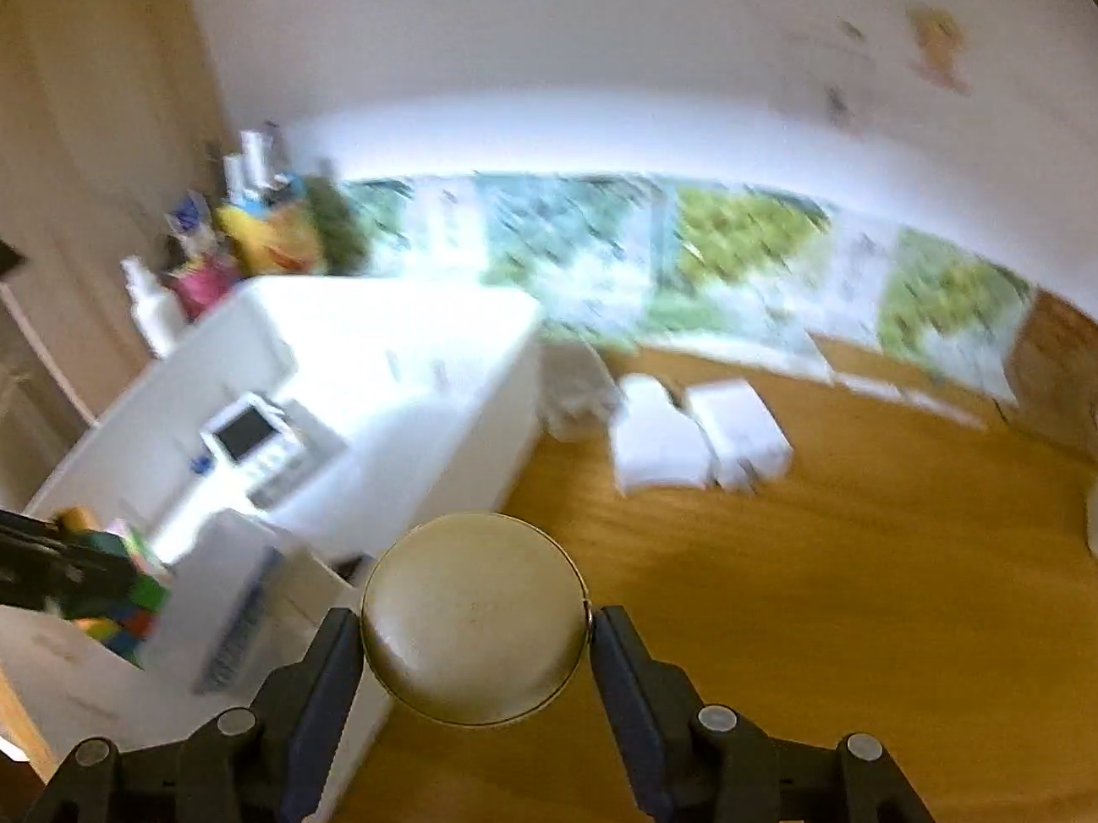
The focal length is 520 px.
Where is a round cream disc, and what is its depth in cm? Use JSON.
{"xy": [477, 605], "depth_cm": 10.8}
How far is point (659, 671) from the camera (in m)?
0.09
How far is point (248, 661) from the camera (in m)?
0.20
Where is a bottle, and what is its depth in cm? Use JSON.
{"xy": [157, 315], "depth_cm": 37.6}
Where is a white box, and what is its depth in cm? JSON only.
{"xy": [749, 445], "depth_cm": 25.6}
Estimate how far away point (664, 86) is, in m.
0.28
